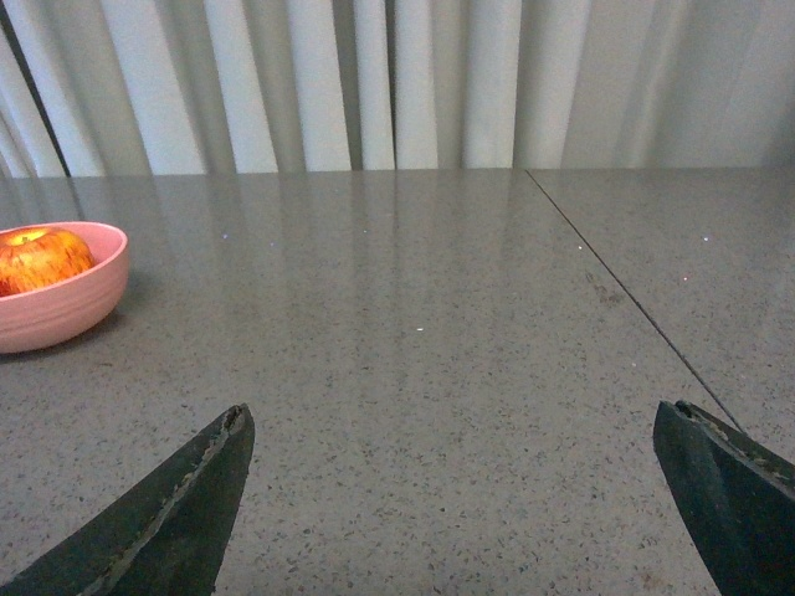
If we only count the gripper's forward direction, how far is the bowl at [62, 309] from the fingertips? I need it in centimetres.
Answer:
Approx. 18.0 centimetres.
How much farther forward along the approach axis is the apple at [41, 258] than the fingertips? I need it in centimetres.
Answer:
Approx. 21.7 centimetres.
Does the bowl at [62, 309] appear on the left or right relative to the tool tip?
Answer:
Left.
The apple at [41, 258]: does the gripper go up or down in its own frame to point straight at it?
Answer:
Down.
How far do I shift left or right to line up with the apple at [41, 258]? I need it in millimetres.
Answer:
Left: 243 millimetres.
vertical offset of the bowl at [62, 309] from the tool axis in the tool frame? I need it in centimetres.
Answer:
Down: 8.3 centimetres.
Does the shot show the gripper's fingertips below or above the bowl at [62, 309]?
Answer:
Below.
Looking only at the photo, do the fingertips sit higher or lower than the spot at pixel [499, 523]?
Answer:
Higher.
